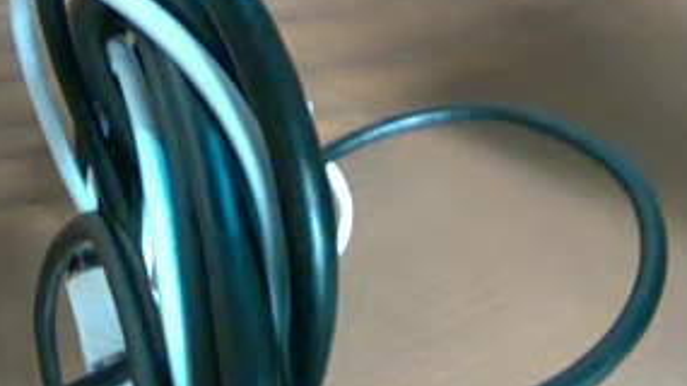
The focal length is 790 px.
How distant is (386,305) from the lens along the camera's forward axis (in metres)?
0.290

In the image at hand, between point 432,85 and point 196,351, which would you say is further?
point 432,85

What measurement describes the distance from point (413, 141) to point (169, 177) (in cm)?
24.3

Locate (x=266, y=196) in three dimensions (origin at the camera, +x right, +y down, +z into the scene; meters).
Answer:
(-0.008, 0.000, 0.079)

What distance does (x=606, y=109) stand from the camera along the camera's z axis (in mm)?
367

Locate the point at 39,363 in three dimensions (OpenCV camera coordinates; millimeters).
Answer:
(-92, 52, 227)

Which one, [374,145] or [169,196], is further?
[374,145]

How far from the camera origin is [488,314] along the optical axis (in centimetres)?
30.4

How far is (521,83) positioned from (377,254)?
0.112 meters

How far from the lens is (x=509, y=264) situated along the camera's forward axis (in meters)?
0.317

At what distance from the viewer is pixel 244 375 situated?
0.078m

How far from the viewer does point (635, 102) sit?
1.233 feet

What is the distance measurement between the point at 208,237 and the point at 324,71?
24.6cm

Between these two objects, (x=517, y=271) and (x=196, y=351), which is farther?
(x=517, y=271)

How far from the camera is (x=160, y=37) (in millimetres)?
82

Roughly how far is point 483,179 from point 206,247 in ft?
0.845

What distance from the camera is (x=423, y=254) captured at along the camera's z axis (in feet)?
0.996
